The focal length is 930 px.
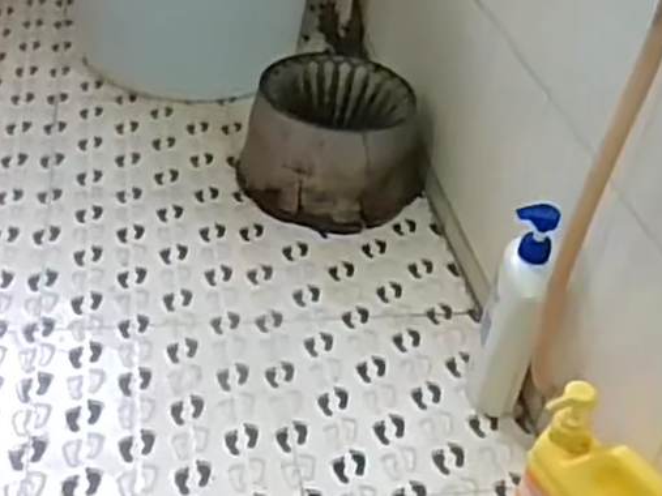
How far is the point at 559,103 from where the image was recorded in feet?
3.525

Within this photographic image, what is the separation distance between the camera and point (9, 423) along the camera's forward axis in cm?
106.4

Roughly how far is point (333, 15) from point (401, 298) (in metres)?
0.791

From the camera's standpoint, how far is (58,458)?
103.6 centimetres

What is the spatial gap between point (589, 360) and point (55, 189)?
32.94 inches

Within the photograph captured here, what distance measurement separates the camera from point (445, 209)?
4.742ft

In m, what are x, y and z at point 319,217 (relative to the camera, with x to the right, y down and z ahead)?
(-0.018, -0.046, 1.408)

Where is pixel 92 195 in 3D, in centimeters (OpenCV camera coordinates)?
(-36.4, -8.1, 141.5)

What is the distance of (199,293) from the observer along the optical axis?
4.187ft

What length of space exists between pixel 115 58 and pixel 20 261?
0.577 metres

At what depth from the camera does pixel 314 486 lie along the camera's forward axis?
3.440 feet

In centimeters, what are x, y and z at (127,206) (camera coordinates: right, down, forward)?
(-30.6, -6.2, 139.6)

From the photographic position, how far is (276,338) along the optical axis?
1.222 m

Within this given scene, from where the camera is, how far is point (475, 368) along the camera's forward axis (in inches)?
47.34

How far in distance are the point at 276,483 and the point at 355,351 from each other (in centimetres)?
23.3

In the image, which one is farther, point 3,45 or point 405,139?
point 3,45

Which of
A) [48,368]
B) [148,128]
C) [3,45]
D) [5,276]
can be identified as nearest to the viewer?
[48,368]

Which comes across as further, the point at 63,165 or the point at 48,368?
the point at 63,165

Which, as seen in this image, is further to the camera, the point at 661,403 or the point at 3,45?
the point at 3,45

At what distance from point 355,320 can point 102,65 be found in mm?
788

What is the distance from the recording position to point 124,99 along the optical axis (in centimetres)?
163.4

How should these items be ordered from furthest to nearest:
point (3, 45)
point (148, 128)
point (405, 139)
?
1. point (3, 45)
2. point (148, 128)
3. point (405, 139)

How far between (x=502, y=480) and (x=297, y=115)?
0.653 metres
